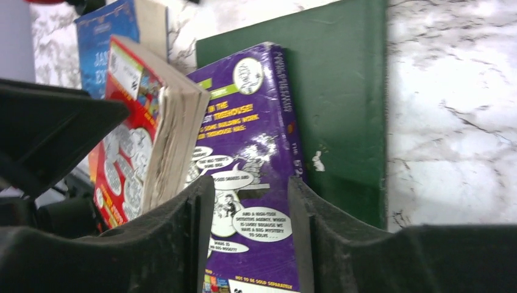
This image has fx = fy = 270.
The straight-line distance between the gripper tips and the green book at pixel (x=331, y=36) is 10.1 centimetres.
